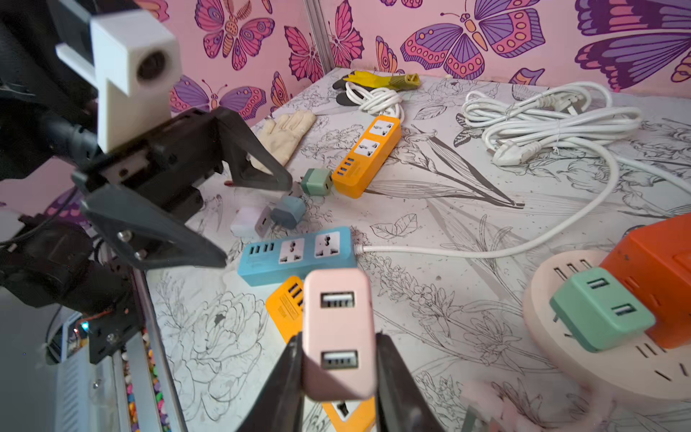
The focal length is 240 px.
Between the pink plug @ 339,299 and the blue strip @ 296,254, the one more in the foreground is the pink plug.
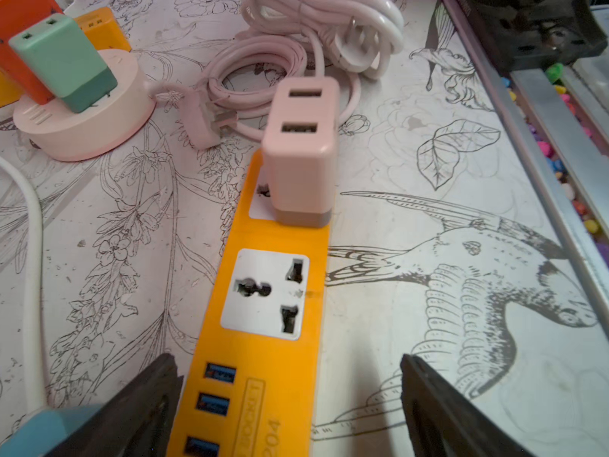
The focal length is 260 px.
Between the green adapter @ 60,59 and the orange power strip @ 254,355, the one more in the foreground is the orange power strip.
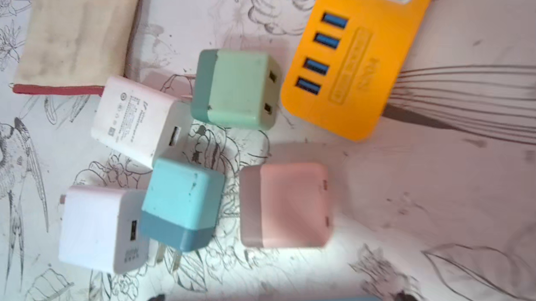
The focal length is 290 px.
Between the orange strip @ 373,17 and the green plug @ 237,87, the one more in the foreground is the orange strip.
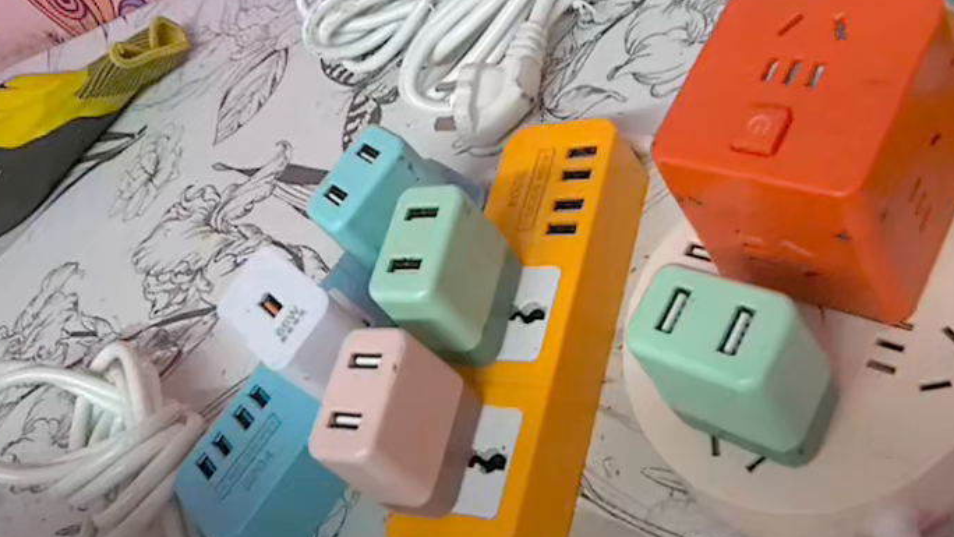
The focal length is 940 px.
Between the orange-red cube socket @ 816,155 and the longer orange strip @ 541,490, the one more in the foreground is the orange-red cube socket.
